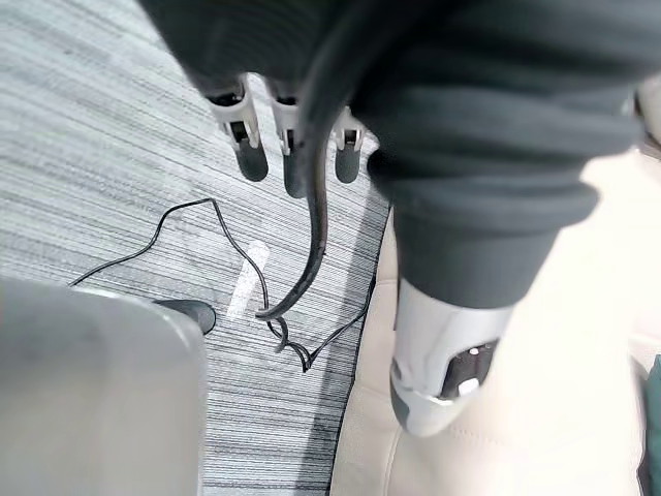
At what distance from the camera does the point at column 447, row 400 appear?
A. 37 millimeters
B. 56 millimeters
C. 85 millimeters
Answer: C. 85 millimeters
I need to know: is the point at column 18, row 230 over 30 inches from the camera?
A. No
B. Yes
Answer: A. No
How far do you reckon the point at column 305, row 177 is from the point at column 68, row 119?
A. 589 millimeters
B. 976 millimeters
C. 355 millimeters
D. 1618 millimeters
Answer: A. 589 millimeters
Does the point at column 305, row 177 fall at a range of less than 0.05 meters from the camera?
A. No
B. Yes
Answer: A. No
